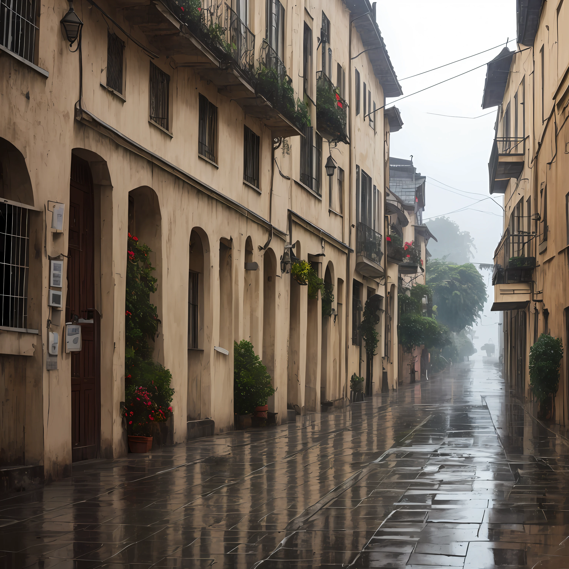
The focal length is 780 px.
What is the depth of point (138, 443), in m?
12.195
